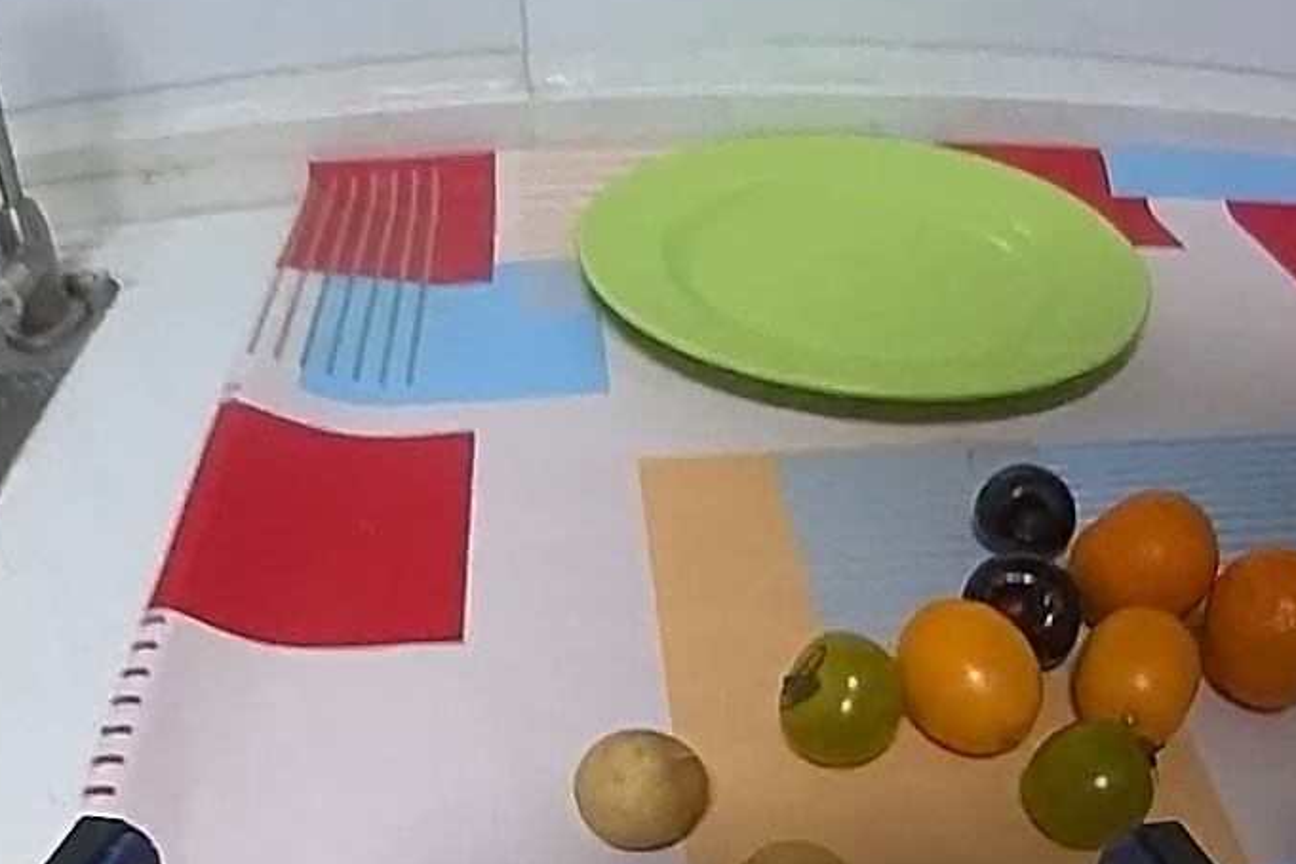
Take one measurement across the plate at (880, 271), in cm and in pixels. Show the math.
Real size ~ 21.5 cm
Opposite edges: (578, 237), (1147, 300)
Size in pixels = sqrt((1147 - 578)**2 + (300 - 237)**2) = 572 px
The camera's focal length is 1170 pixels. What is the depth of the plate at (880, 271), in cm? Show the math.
Depth = focal length * real size / size in pixels = 1170 * 21.5 / 572 = 44.0 cm
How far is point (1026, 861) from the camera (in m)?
0.23
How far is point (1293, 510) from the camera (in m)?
0.33
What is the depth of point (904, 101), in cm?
51.1
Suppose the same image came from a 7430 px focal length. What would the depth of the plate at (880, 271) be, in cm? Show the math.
Depth = focal length * real size / size in pixels = 7430 * 21.5 / 572 = 279.3 cm
